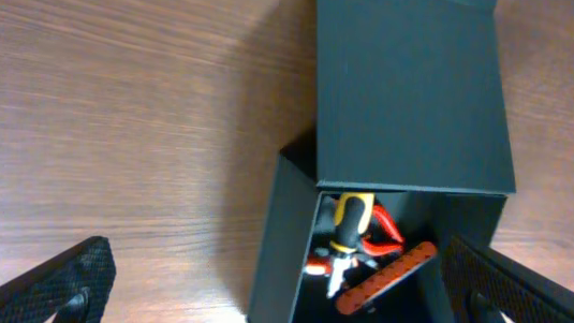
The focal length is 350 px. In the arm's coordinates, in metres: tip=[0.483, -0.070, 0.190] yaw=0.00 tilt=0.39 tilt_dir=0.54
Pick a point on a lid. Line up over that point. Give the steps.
Lid: at (413, 128)
Going straight down, the gripper lands at: (194, 108)
Error right in the picture ≈ 0.166 m
Error up in the picture ≈ -0.013 m
Picture right, in the arm's axes = (cos(yaw), sin(yaw)) = (cos(0.00), sin(0.00)) = (1.000, 0.000)
Picture up, in the arm's axes = (-sin(yaw), cos(yaw)) = (0.000, 1.000)
Move = error right × picture right + error up × picture up = 0.166 × (1.000, 0.000) + (-0.013) × (0.000, 1.000) = (0.166, -0.013) m
New position = tip + move = (0.483, -0.070) + (0.166, -0.013) = (0.649, -0.083) m
Length of the move = √(0.166² + (-0.013)²) = 0.167 m
Lined up before moving (within 0.02 m)? 0.167 ≥ 0.02, so no
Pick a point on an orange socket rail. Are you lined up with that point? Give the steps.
Orange socket rail: at (401, 268)
Going straight down, the gripper lands at: (194, 108)
Error right in the picture ≈ 0.200 m
Error up in the picture ≈ -0.176 m
Picture right, in the arm's axes = (cos(yaw), sin(yaw)) = (cos(0.00), sin(0.00)) = (1.000, 0.000)
Picture up, in the arm's axes = (-sin(yaw), cos(yaw)) = (0.000, 1.000)
Move = error right × picture right + error up × picture up = 0.200 × (1.000, 0.000) + (-0.176) × (0.000, 1.000) = (0.200, -0.176) m
New position = tip + move = (0.483, -0.070) + (0.200, -0.176) = (0.683, -0.246) m
Length of the move = √(0.200² + (-0.176)²) = 0.266 m
Lined up (within 0.02 m)? 0.266 ≥ 0.02, so no
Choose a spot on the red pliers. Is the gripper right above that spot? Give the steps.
Red pliers: at (382, 248)
Going straight down, the gripper lands at: (194, 108)
Error right in the picture ≈ 0.175 m
Error up in the picture ≈ -0.148 m
Picture right, in the arm's axes = (cos(yaw), sin(yaw)) = (cos(0.00), sin(0.00)) = (1.000, 0.000)
Picture up, in the arm's axes = (-sin(yaw), cos(yaw)) = (0.000, 1.000)
Move = error right × picture right + error up × picture up = 0.175 × (1.000, 0.000) + (-0.148) × (0.000, 1.000) = (0.175, -0.148) m
New position = tip + move = (0.483, -0.070) + (0.175, -0.148) = (0.658, -0.218) m
Length of the move = √(0.175² + (-0.148)²) = 0.229 m
Lined up (within 0.02 m)? 0.229 ≥ 0.02, so no
